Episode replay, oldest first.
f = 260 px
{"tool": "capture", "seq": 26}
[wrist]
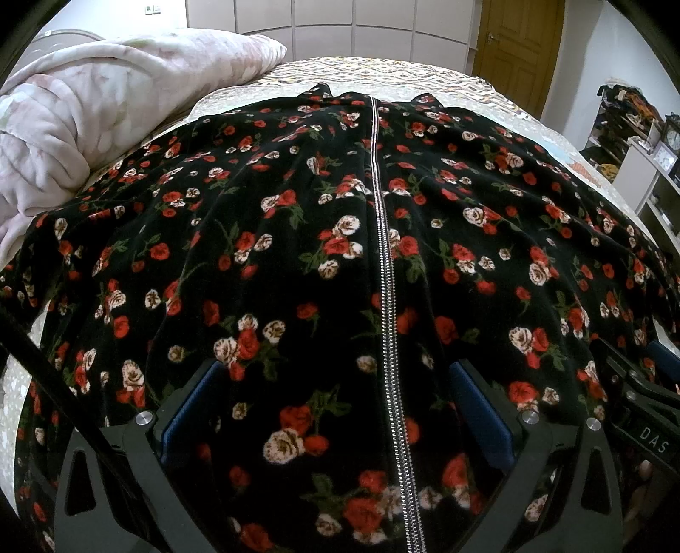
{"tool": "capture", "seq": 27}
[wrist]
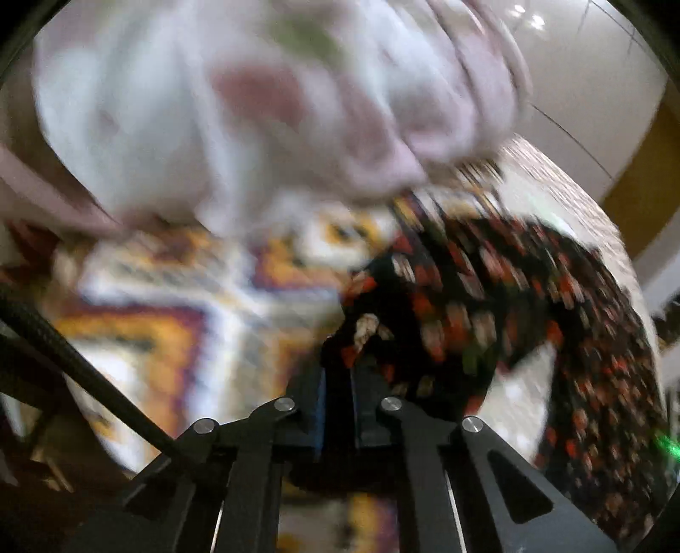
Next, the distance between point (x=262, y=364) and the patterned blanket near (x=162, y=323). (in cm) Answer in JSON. {"answer_cm": 6.3}
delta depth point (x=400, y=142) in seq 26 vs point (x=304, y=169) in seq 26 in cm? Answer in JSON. {"answer_cm": 5.0}
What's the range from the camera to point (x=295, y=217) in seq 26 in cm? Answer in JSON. {"answer_cm": 14.7}
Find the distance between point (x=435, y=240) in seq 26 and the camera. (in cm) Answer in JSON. {"answer_cm": 14.5}
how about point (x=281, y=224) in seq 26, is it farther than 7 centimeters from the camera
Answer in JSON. {"answer": true}
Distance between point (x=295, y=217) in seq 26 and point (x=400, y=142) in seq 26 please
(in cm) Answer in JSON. {"answer_cm": 15.0}
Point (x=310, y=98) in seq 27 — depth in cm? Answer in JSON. {"answer_cm": 10.3}
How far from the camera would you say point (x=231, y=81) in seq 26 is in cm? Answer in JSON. {"answer_cm": 47.1}
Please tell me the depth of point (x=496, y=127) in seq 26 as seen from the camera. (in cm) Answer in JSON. {"answer_cm": 22.8}
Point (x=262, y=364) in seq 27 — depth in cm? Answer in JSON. {"answer_cm": 12.8}
